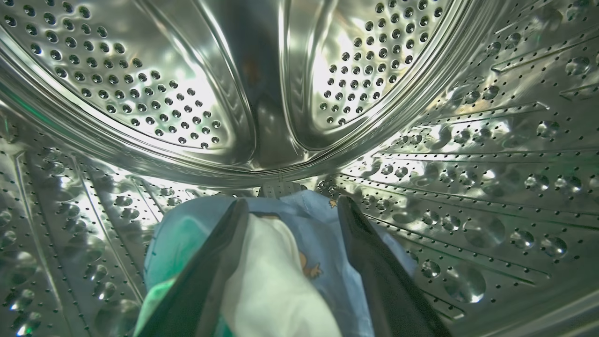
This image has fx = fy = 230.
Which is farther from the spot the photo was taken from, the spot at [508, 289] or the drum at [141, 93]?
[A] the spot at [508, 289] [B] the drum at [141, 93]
[B] the drum at [141, 93]
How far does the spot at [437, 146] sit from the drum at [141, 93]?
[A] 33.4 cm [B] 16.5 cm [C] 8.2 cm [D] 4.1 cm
[A] 33.4 cm
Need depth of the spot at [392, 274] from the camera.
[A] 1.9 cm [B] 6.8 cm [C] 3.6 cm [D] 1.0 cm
[B] 6.8 cm
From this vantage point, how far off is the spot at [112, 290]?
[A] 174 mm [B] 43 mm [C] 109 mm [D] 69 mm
[A] 174 mm
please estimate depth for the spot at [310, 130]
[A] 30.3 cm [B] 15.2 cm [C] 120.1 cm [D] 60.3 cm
[A] 30.3 cm
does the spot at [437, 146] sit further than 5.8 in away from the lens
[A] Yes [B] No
[A] Yes
